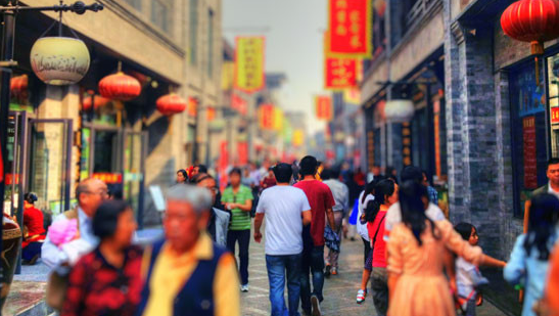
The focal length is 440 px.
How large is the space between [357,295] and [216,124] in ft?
45.4

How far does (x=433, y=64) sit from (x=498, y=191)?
4.08 meters

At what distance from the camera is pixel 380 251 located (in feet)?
15.3

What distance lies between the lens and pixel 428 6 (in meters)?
10.5

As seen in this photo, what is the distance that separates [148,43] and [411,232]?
10.7 meters

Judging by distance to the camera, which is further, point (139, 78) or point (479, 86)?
point (139, 78)

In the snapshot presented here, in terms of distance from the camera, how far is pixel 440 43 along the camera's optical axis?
30.7 feet

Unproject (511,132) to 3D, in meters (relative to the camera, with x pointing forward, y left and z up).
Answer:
(7.69, -4.07, 0.45)

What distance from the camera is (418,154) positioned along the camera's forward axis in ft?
47.0

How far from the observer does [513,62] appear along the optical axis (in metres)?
7.34

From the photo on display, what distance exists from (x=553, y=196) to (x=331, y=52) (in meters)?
12.4

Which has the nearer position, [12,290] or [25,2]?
[12,290]

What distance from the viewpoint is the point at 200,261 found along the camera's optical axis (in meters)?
2.36

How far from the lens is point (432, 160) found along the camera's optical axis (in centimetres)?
1241

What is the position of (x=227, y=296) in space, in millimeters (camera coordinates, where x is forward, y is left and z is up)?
(2377, 282, -747)

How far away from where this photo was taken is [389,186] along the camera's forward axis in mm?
4773

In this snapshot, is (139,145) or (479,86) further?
(139,145)

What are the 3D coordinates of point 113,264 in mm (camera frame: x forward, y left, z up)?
(2538, 956, -614)

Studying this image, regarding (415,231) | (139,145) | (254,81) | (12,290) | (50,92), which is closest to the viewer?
(415,231)

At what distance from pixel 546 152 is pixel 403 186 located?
4684 millimetres

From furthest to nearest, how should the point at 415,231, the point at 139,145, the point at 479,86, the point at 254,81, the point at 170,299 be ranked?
the point at 254,81 > the point at 139,145 > the point at 479,86 > the point at 415,231 > the point at 170,299

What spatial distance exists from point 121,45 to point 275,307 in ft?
26.1

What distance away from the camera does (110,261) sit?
254 centimetres
